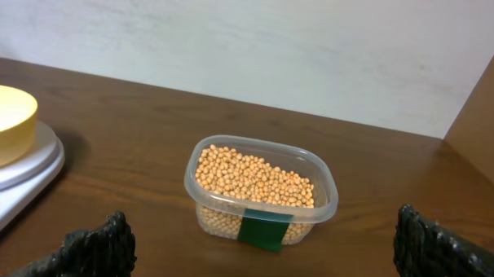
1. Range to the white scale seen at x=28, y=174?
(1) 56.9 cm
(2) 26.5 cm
(2) 26.5 cm
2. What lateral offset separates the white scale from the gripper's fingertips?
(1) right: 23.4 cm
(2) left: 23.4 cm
(2) left: 23.4 cm
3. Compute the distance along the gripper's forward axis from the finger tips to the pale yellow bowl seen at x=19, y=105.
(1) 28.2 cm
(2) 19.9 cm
(2) 19.9 cm
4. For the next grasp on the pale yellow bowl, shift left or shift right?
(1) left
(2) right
(1) left
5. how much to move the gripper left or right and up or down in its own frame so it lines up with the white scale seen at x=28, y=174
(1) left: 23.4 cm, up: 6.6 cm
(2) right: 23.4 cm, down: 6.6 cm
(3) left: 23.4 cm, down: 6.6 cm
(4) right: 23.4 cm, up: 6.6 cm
(3) left: 23.4 cm, down: 6.6 cm
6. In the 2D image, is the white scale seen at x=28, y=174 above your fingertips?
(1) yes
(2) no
(1) yes
